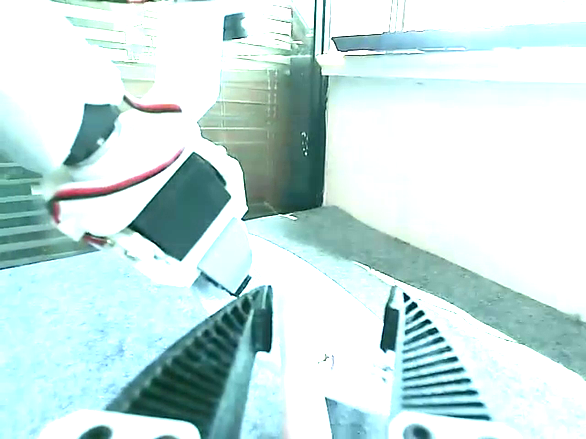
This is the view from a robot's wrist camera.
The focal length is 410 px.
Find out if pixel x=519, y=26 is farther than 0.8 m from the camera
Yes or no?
No.
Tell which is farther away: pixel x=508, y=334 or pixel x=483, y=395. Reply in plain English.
Pixel x=508, y=334 lies farther out.
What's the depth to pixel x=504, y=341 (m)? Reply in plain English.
Looks like 0.400 m.
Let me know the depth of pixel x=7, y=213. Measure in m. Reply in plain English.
Its depth is about 0.525 m.
